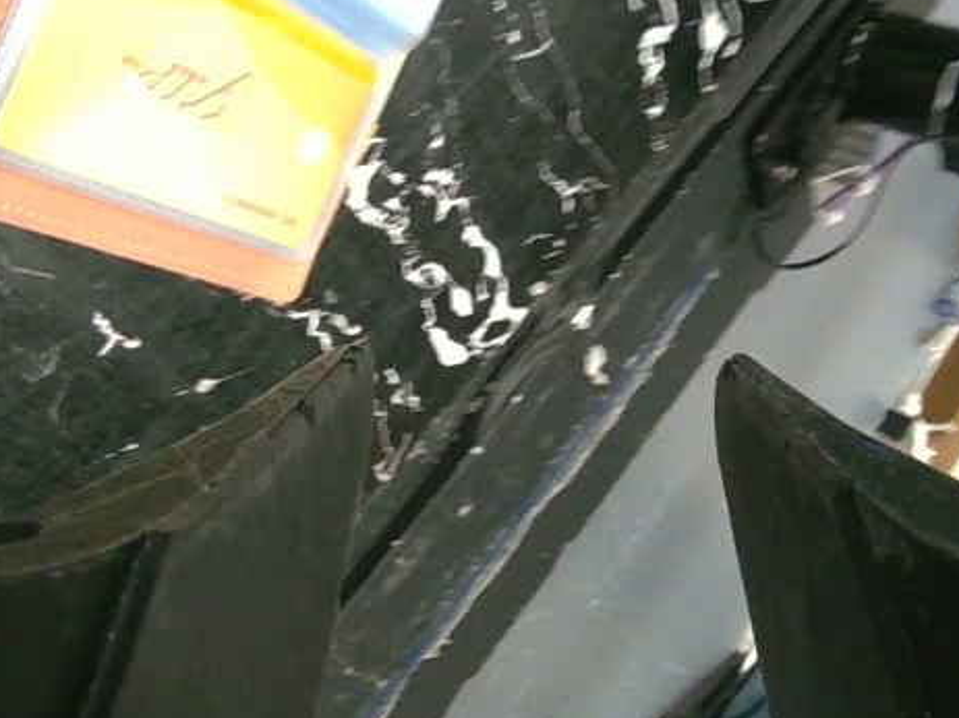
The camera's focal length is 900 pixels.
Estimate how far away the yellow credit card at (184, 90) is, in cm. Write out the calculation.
True size: about 8.5 cm
Edges: (27, 18), (345, 164)
Size in the image = sqrt((345 - 27)^2 + (164 - 18)^2) = 350 px
Distance from the camera = focal length * true size / size in the image = 900 * 8.5 / 350 = 21.9 cm
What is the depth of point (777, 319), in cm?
56.5
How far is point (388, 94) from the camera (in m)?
0.261
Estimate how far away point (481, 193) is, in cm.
31.5
